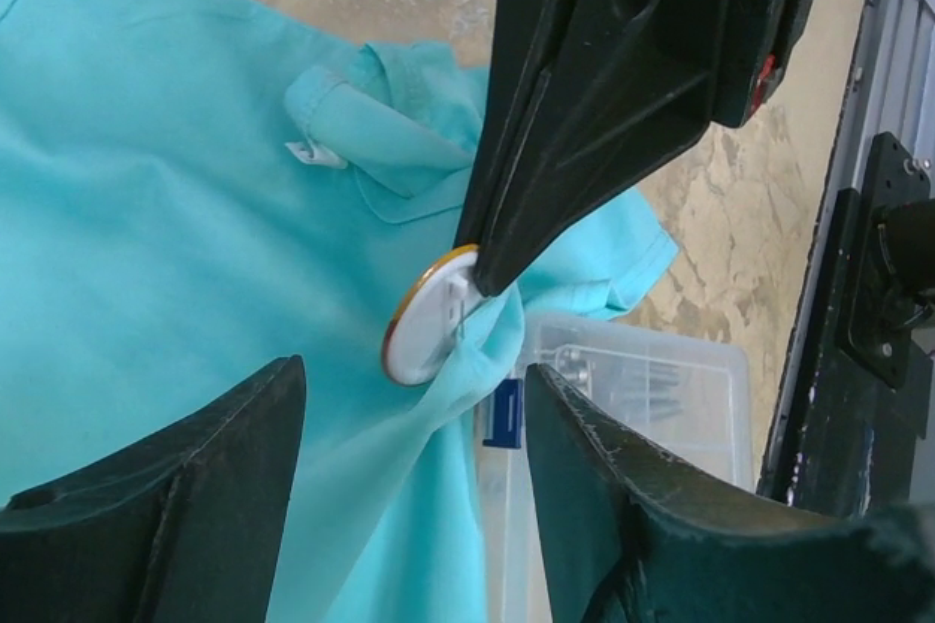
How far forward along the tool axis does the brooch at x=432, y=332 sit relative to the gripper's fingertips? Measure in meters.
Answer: 0.019 meters
